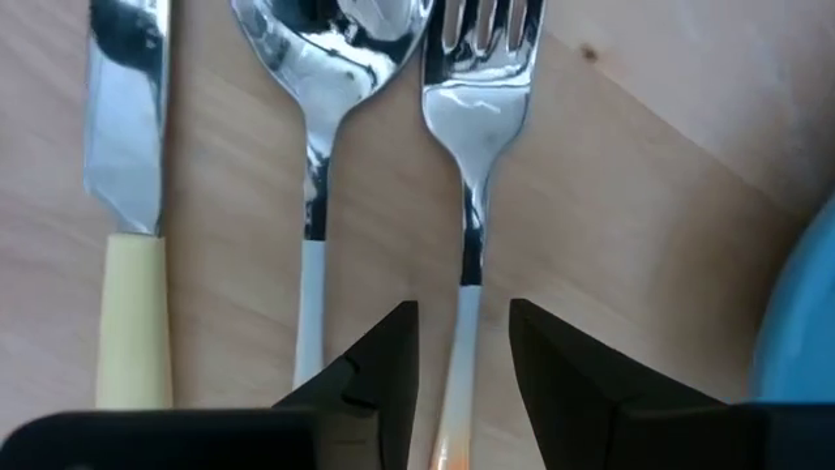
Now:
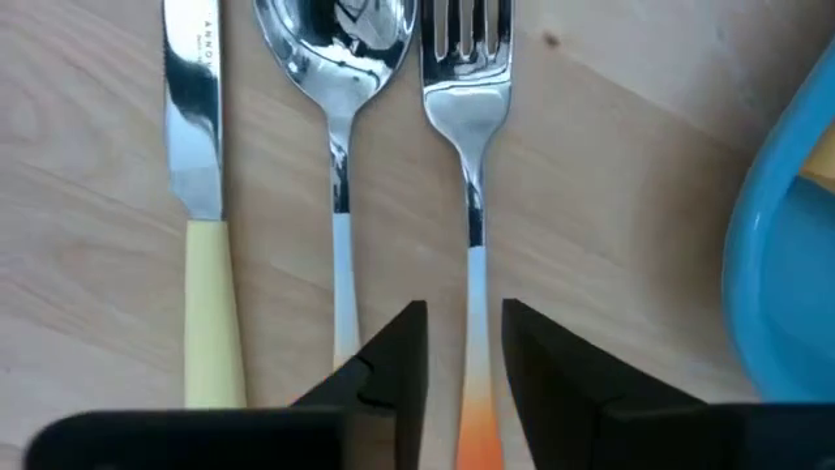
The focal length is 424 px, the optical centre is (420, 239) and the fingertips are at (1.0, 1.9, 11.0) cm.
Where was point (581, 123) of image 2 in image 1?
[607, 152]
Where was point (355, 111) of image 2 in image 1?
[344, 114]
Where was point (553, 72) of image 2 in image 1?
[585, 90]
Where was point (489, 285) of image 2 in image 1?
[479, 327]
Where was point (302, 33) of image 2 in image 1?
[281, 4]
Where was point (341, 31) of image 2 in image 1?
[336, 10]
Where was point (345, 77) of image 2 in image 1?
[335, 70]
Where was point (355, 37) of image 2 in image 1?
[353, 19]
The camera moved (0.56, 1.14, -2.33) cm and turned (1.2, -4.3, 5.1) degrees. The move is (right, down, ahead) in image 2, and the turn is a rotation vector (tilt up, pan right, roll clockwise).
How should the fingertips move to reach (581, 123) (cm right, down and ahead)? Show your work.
Match in image 1: (607, 152)
Lens distortion: small
With the camera's turn undone = (607, 152) rotated by (-1.2, 4.3, -5.1) degrees = (637, 140)
Parallax in x = 637 - 581 = 56 px
Pixels from centre = 637 - 420 = 217 px
Depth = (focal length · move right - pixels from centre · move ahead) / parallax = (424 · 0.56 - 217 · (-2.33)) / 56 = (237.44 - (-505.61)) / 56 = 743.05 / 56 = 13.3 cm
Right of the camera = (x - centre x) · depth / focal length = (581 - 420) · 13.3 / 424 = 5.1 cm
Down from the camera = (y - centre y) · depth / focal length = (123 - 239) · 13.3 / 424 = -3.6 cm
Offset = (right, down, depth) - fingertips = (5.1, -3.6, 13.3) - (1.0, 1.9, 11.0) = (4.1, -5.5, 2.3) cm
If I closed now, would that point be between the fingertips? no
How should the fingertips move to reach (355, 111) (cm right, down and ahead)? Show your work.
Match in image 1: (344, 114)
Lens distortion: small
With the camera's turn undone = (344, 114) rotated by (-1.2, 4.3, -5.1) degrees = (367, 131)
Parallax in y = 131 - 111 = 20 px
Pixels from centre = 131 - 239 = -108 px
Depth = (focal length · move down - pixels from centre · move ahead) / parallax = (424 · 1.14 - (-108) · (-2.33)) / 20 = (483.36 - 251.64) / 20 = 231.72 / 20 = 11.6 cm
Right of the camera = (x - centre x) · depth / focal length = (355 - 420) · 11.6 / 424 = -1.8 cm
Down from the camera = (y - centre y) · depth / focal length = (111 - 239) · 11.6 / 424 = -3.5 cm
Offset = (right, down, depth) - fingertips = (-1.8, -3.5, 11.6) - (1.0, 1.9, 11.0) = (-2.8, -5.4, 0.6) cm
If I closed now, would that point be between the fingertips? no
